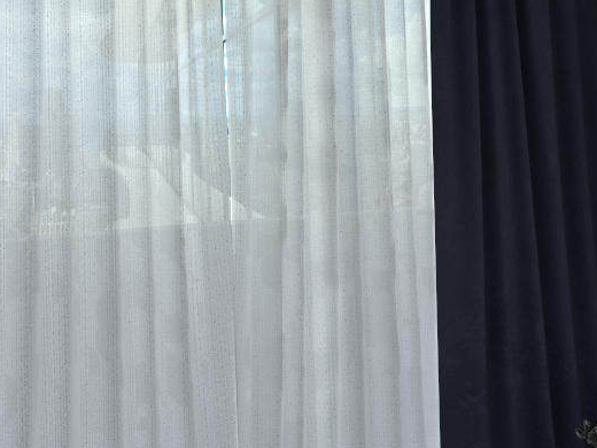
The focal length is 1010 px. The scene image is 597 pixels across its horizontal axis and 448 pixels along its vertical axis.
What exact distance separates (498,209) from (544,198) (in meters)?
0.28

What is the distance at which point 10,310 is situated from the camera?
3.20m

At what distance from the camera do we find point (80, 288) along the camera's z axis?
334 cm

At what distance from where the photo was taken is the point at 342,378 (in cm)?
388

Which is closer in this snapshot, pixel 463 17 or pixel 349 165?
pixel 349 165

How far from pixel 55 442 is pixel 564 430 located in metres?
2.22

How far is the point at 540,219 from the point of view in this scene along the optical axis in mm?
4394

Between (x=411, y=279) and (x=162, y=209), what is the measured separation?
1.09 metres

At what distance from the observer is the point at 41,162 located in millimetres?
3200

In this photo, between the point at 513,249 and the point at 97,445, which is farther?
the point at 513,249

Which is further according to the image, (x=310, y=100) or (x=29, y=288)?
(x=310, y=100)

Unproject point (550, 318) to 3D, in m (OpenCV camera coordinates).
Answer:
(1.08, 0.40, 4.43)

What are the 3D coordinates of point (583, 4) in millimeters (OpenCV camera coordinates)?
(1313, -1000, 4525)

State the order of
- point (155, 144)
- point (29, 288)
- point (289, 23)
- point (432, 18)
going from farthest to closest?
point (432, 18) → point (289, 23) → point (155, 144) → point (29, 288)

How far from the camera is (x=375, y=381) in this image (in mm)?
3966

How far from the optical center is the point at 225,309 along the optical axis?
358 centimetres

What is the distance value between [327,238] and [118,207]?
0.82m

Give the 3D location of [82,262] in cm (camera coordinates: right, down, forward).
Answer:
(-69, 12, 334)

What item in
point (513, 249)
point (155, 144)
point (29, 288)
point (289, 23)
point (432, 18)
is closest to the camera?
point (29, 288)

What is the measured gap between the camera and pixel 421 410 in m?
4.06

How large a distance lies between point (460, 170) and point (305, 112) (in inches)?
29.5

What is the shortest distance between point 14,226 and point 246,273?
32.6 inches

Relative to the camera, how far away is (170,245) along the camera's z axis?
3.45 meters
